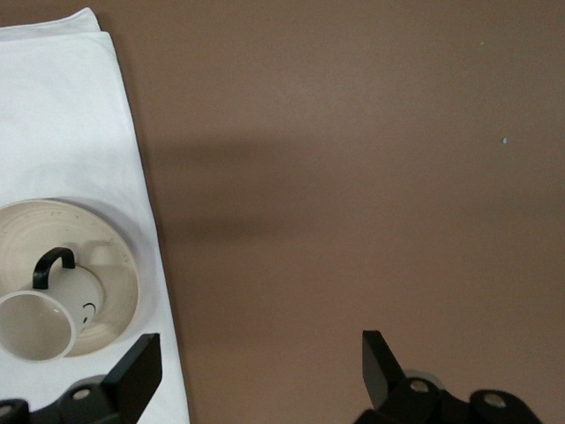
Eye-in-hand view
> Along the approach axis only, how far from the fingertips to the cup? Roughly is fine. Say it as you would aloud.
Twenty-nine centimetres
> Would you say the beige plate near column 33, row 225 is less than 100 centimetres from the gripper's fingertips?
Yes
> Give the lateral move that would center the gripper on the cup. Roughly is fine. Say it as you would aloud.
Thirty-one centimetres to the left
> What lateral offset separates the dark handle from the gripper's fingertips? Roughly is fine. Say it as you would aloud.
Twenty-seven centimetres to the left
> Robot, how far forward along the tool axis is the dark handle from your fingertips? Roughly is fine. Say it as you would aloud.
Twenty-two centimetres
